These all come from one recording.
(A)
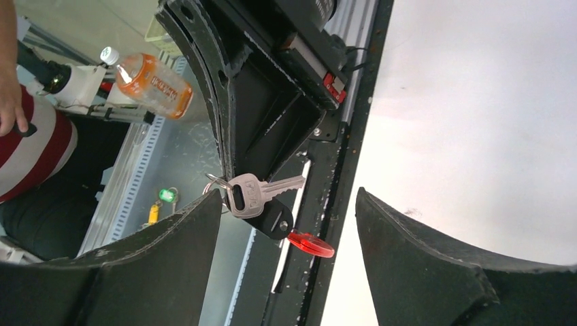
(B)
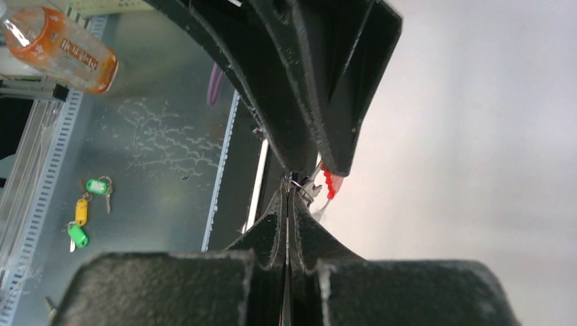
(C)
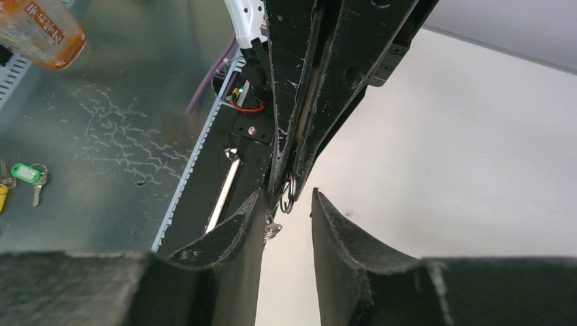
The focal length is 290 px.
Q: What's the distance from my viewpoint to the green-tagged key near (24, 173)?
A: 17.9 inches, roughly.
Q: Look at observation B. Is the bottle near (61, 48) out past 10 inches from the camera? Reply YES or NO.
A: YES
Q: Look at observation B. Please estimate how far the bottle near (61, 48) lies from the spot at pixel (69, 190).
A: About 10.2 inches apart.
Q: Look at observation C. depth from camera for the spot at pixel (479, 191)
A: Estimated at 20.0 inches.
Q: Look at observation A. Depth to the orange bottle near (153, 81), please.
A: That's 23.8 inches.
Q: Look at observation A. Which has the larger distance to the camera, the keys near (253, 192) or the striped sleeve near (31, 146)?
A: The striped sleeve is the farther one.
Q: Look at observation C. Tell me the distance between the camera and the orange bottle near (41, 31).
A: Close to 17.5 inches.
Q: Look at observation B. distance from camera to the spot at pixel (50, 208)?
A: Depth: 21.8 inches.
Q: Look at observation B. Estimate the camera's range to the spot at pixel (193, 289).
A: Depth: 1.2 inches.
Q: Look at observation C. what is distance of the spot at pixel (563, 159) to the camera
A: The camera is 21.1 inches from the spot at pixel (563, 159).
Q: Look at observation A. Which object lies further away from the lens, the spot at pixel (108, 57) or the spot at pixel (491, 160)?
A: The spot at pixel (108, 57) is farther.
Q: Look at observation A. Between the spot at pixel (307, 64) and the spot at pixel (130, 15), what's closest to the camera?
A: It's the spot at pixel (307, 64).
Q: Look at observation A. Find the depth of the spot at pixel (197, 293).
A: The camera is 4.4 inches from the spot at pixel (197, 293).
